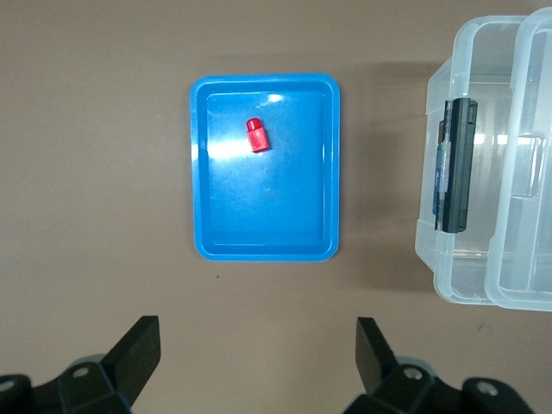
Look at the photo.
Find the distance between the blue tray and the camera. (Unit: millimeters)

635

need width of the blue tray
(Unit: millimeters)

264

